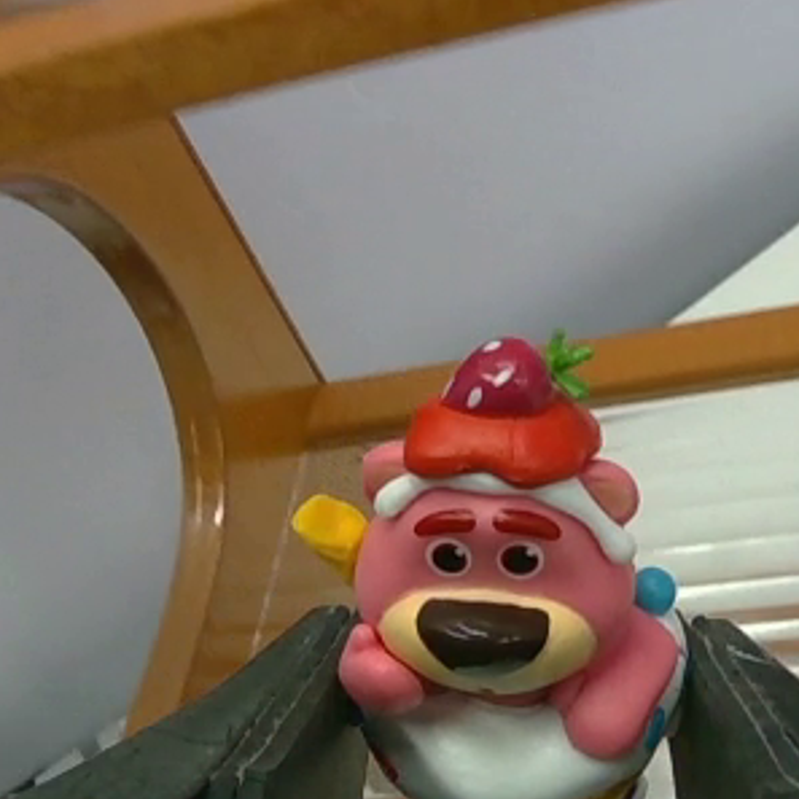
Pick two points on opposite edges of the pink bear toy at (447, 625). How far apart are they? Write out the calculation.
Actual size ≈ 3.3 cm
Endpoints: (343, 663), (634, 558)
Size in pixels = √((634 − 343)² + (663 − 558)²) = 309 px
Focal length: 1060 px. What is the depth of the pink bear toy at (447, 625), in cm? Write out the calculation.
Distance = focal length × actual size / size in pixels = 1060 × 3.3 / 309 = 11.3 cm
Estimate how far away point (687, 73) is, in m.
0.478
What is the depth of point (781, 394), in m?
0.236
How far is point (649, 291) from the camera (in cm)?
53.7
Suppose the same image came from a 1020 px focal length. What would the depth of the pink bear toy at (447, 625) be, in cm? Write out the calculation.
Distance = focal length × actual size / size in pixels = 1020 × 3.3 / 309 = 10.9 cm
